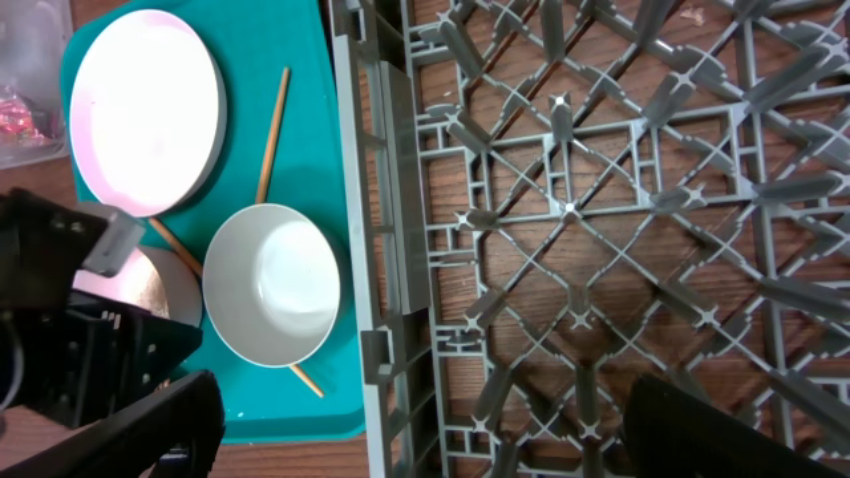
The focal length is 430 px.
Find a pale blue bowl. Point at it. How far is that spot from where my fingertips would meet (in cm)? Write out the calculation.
Where the fingertips would meet: pixel (420, 395), depth ≈ 9.5 cm
Pale blue bowl: pixel (272, 287), depth ≈ 36.2 cm
Ahead = object depth - fingertip depth = 36.2 - 9.5 = 26.7 cm
Right of the fingertips ≈ -12.4 cm
Down from the fingertips ≈ 0.8 cm
Total distance = √(ahead² + right² + down²) = √(26.7² + (-12.4)² + 0.8²) = 29.4 cm
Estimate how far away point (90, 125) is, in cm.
42.1
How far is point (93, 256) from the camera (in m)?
0.260
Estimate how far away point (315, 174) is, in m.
0.352
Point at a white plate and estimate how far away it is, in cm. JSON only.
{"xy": [146, 113], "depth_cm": 40.8}
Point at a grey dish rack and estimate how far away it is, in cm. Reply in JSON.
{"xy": [571, 211], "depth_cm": 27.7}
